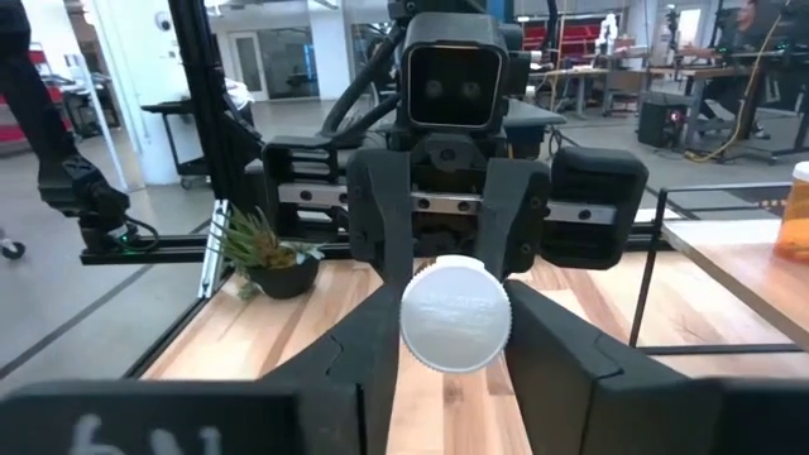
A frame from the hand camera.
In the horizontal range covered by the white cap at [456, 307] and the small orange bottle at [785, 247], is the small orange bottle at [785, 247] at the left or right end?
right
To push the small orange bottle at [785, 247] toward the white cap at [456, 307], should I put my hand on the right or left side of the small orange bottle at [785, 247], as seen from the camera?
right
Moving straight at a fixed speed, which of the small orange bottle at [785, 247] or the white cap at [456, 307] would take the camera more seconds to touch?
the small orange bottle
